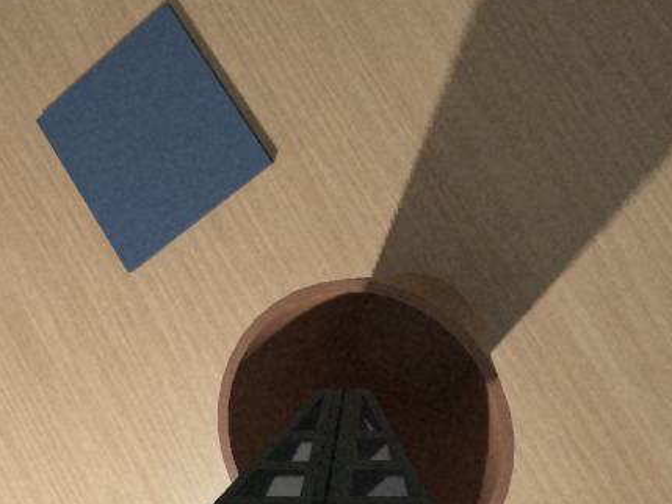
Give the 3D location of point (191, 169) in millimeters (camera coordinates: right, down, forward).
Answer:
(-64, -38, 227)

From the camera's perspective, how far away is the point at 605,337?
17.9 cm

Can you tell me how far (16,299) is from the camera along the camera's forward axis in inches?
10.68

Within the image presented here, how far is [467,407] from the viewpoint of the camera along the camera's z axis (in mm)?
168

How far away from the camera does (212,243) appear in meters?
0.231

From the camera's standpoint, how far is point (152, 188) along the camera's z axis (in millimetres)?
234

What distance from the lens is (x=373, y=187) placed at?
203mm

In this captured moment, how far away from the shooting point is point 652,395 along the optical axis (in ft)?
0.578

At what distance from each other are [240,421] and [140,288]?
0.416 feet

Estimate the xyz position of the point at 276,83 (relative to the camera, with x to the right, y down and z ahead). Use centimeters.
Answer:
(-2.6, -7.4, 21.2)

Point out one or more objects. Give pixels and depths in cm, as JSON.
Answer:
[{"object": "tile", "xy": [152, 140], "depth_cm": 23.2}, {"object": "cup", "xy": [398, 374], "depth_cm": 20.4}]

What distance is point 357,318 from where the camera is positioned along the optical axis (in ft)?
0.670

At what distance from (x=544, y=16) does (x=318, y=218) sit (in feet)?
0.403
